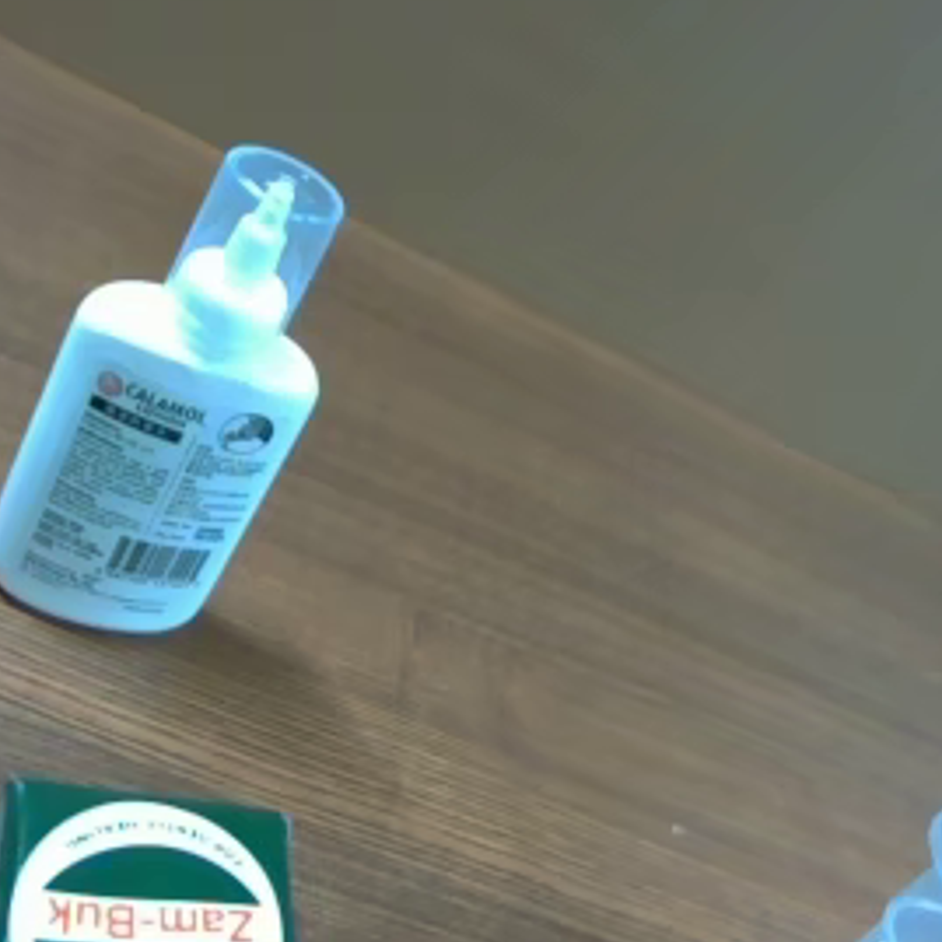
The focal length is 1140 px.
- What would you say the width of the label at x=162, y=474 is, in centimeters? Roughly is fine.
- That'd be about 5 cm.
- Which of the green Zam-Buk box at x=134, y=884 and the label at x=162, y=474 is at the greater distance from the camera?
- the label
